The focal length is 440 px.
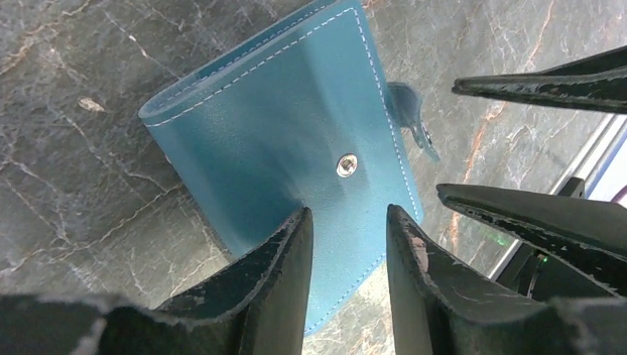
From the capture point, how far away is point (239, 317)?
0.061 metres

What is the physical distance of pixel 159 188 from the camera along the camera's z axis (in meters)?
0.134

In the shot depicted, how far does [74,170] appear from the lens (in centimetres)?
11.8

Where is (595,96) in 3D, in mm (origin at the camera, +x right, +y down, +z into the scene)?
(74, -21, 107)

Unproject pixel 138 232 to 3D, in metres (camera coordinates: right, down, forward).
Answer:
(-0.051, 0.016, 0.133)

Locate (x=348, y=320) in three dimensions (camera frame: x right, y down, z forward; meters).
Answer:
(0.017, 0.068, 0.209)

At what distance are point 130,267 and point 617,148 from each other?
50.0 cm

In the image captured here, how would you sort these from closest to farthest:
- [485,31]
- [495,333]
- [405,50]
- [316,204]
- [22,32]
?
[495,333], [22,32], [316,204], [405,50], [485,31]

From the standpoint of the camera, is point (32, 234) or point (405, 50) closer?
point (32, 234)

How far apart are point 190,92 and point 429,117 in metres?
0.132

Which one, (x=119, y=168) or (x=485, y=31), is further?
(x=485, y=31)

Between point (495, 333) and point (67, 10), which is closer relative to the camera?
point (495, 333)

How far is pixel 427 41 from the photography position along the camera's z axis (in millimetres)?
196

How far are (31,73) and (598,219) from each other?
159 millimetres

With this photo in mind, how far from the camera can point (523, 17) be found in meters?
0.249

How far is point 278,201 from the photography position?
0.141 metres

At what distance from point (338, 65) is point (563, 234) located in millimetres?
84

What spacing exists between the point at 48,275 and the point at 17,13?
6.5 centimetres

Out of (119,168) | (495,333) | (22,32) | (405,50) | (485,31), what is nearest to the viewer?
(495,333)

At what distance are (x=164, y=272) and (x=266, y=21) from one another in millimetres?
86

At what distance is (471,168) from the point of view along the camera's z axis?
0.251 meters

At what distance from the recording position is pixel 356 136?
151 millimetres

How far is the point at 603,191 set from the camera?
0.443m
